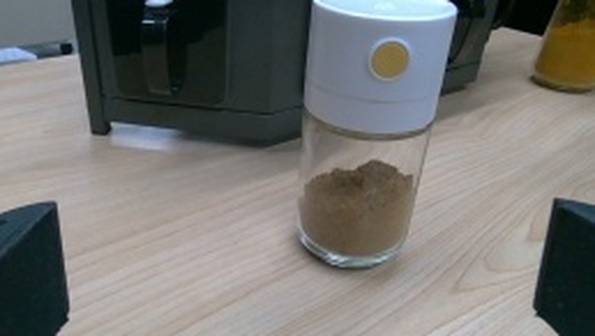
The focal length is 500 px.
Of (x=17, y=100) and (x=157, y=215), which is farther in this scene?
(x=17, y=100)

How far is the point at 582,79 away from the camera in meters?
0.54

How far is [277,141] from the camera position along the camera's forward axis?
400mm

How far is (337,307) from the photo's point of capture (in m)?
0.24

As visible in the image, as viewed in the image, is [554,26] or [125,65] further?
[554,26]

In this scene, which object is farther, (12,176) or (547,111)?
(547,111)

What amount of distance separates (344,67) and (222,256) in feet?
0.39

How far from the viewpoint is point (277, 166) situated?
1.192ft

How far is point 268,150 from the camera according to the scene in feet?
1.26

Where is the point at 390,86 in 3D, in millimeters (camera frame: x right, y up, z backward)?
(39, 35, -222)

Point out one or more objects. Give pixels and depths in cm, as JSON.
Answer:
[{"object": "dark grey corner rack", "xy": [266, 17], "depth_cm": 34.6}, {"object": "brown-spice jar", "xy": [363, 132], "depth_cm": 23.3}]

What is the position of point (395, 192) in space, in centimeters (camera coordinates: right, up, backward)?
(4.7, -1.2, -25.1)

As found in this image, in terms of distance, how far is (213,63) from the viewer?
0.36m

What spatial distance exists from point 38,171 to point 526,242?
1.038ft

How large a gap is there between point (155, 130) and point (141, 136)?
1.7cm

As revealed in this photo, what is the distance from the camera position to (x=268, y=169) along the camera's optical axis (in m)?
0.36

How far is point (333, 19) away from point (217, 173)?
16.4 cm

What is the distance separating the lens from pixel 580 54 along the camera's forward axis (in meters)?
0.53
